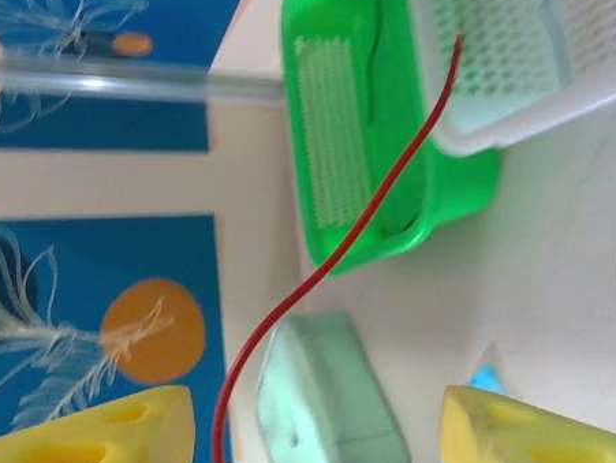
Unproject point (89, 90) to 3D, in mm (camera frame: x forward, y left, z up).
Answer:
(882, 362, 233)

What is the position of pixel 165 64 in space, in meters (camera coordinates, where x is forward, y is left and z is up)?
(0.899, 0.240, 0.281)

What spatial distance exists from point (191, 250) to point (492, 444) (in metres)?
0.859

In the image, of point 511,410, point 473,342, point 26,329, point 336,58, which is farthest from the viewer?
point 26,329

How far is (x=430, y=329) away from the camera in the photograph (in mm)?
569

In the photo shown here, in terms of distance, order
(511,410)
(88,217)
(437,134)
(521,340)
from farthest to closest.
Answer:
(88,217) → (521,340) → (437,134) → (511,410)

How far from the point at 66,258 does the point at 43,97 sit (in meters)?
0.266

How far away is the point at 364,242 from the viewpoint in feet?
2.041

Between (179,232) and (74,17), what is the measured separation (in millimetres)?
359

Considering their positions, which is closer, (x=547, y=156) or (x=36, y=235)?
(x=547, y=156)

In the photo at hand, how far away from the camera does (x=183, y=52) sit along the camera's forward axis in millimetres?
870

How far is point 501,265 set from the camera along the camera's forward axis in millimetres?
467

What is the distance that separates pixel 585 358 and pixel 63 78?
828 millimetres

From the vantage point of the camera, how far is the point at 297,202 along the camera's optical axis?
0.975 metres

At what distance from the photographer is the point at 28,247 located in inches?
31.97

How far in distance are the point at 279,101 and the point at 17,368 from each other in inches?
24.37

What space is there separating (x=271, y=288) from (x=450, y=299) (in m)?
0.453

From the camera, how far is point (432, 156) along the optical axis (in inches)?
15.50

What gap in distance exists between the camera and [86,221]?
2.787 ft

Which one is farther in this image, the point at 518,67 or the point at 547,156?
the point at 547,156

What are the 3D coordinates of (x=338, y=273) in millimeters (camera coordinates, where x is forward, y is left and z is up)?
(566, -31, -44)

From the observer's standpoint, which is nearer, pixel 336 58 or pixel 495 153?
pixel 495 153

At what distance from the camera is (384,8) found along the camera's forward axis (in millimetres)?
616
